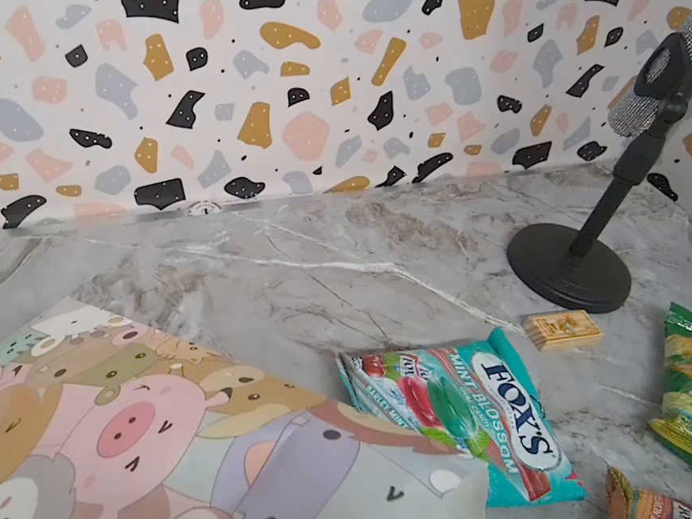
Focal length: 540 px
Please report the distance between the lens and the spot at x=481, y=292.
around 584 mm
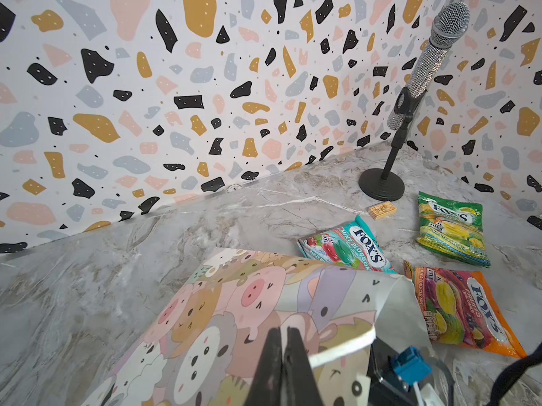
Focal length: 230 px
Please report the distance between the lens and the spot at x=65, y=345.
around 350 mm
